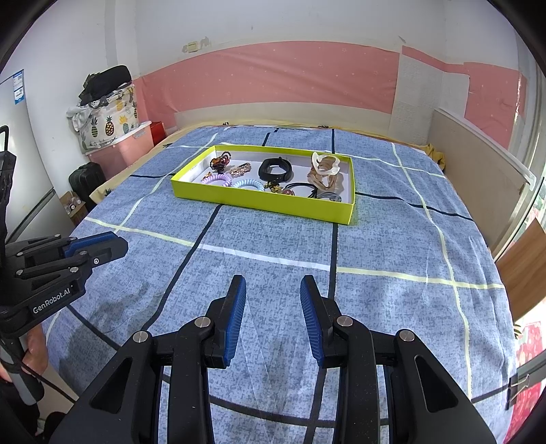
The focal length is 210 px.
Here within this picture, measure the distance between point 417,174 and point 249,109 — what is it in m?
1.344

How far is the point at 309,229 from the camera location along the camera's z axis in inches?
10.18

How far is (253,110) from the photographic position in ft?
4.477

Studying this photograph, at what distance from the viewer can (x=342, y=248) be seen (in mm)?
235

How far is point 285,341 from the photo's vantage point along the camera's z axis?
0.527 feet

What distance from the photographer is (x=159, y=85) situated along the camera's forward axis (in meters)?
1.327

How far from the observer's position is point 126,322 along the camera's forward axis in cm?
16.2

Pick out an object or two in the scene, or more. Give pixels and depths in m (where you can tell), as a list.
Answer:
- black suitcase [85,181]
- purple coil band [217,178]
- shallow yellow-green tray [259,202]: 0.276 m
- pineapple-print bag [113,137]: 0.997 m
- black wristband [275,168]
- light blue coil band [248,183]

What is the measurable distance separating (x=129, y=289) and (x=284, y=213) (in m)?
0.218

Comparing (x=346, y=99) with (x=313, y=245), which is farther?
(x=346, y=99)

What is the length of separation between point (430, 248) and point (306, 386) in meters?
0.233

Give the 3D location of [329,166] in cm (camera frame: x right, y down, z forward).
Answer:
(9.2, -10.1, 31.9)

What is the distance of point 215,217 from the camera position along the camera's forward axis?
0.922ft

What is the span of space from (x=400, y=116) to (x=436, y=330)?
143.6 cm

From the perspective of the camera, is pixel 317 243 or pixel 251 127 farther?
pixel 251 127

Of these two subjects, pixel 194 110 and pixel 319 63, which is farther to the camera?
pixel 194 110

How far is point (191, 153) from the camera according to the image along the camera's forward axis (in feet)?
1.524

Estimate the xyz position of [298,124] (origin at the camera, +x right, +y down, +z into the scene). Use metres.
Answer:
(0.186, -0.733, 1.335)
